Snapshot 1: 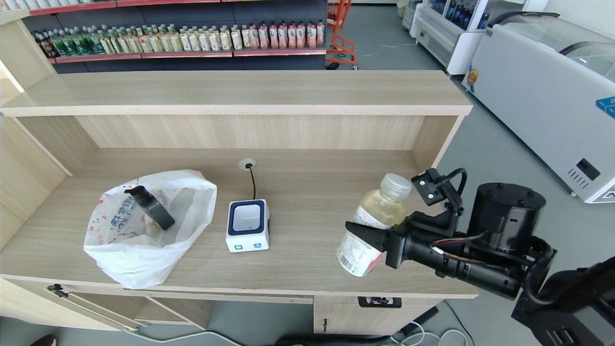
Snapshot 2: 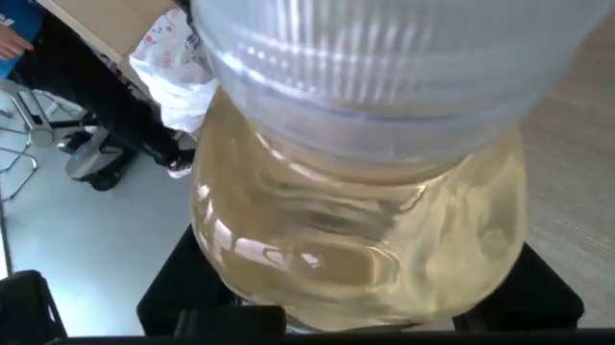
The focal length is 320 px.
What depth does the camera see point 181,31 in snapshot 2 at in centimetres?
59.6 cm
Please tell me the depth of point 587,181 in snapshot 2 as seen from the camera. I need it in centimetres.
26.1 cm
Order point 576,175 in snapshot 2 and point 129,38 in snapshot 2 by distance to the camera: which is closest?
Point 576,175 in snapshot 2
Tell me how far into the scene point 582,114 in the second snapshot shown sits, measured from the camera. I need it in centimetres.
28.9 cm
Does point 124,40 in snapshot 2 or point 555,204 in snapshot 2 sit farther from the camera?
Point 124,40 in snapshot 2
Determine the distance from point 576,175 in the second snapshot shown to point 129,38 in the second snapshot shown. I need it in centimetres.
94.6 cm
